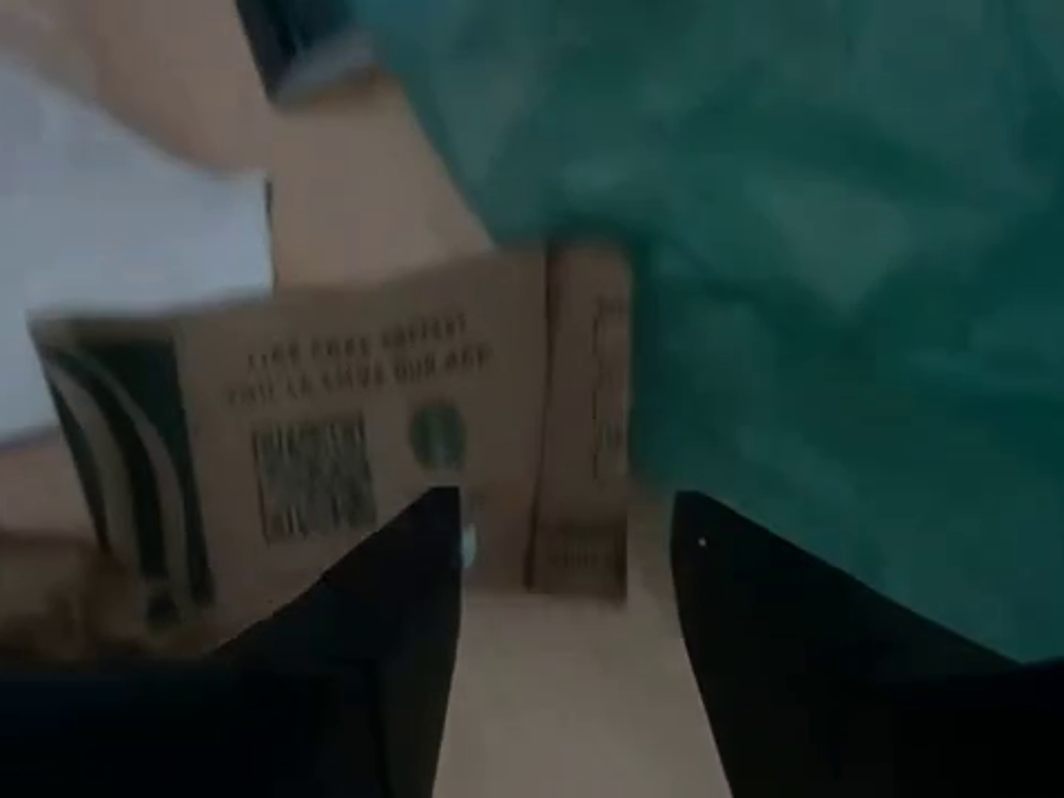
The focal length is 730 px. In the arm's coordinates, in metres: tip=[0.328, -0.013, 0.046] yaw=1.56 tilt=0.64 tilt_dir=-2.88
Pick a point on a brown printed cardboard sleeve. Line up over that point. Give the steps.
Brown printed cardboard sleeve: at (375, 422)
Spot straight below the gripper: (578, 529)
Offset right in the image ≈ -0.037 m
Offset up in the image ≈ 0.021 m
Image right, in the arm's axes = (cos(yaw), sin(yaw)) = (cos(1.56), sin(1.56)) = (0.011, 1.000)
Image up, in the arm's axes = (-sin(yaw), cos(yaw)) = (-1.000, 0.011)
Move = offset right × image right + offset up × image up = -0.037 × (0.011, 1.000) + 0.021 × (-1.000, 0.011) = (-0.021, -0.037) m
New position = tip + move = (0.328, -0.013) + (-0.021, -0.037) = (0.307, -0.050) m
Distance to move = √((-0.021)² + (-0.037)²) = 0.043 m
Lined up before the move (within 0.02 m)? 0.043 ≥ 0.02, so no
